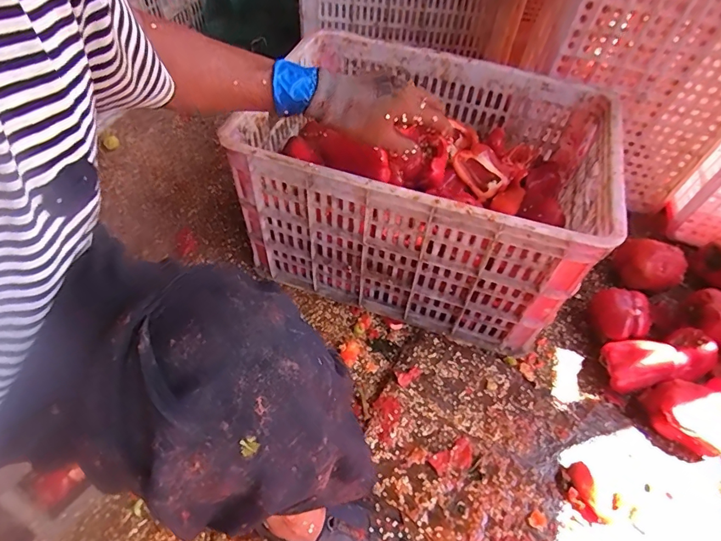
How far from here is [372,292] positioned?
708 mm

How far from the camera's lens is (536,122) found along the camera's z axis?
0.750 m

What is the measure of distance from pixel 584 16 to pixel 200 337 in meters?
0.767

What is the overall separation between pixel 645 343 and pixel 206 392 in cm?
69.1

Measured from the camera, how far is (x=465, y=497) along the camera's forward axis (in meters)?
0.563

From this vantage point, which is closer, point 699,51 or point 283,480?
point 283,480

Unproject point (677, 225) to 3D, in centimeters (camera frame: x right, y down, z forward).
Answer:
(61.8, -8.8, 84.4)

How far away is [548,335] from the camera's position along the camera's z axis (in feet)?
2.381

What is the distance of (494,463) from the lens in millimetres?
589

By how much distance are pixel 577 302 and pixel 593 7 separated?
469mm

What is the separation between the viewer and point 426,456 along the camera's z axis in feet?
1.938

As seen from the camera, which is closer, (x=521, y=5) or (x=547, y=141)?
(x=547, y=141)

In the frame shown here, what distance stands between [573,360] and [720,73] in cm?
49.0

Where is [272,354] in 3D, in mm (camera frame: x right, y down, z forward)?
(-40, 38, 195)

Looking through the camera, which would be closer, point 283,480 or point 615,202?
point 283,480

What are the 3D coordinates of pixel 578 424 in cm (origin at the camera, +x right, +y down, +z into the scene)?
(31.7, 22.5, 62.9)

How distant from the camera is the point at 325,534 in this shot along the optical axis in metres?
0.468

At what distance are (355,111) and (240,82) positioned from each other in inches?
4.58

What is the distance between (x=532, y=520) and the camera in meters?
0.550

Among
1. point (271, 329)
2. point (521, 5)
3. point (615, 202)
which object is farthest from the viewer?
point (521, 5)

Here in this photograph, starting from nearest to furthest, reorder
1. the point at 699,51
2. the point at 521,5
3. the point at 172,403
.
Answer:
the point at 172,403, the point at 699,51, the point at 521,5

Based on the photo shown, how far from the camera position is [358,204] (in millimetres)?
549

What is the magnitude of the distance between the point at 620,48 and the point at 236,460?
34.29 inches
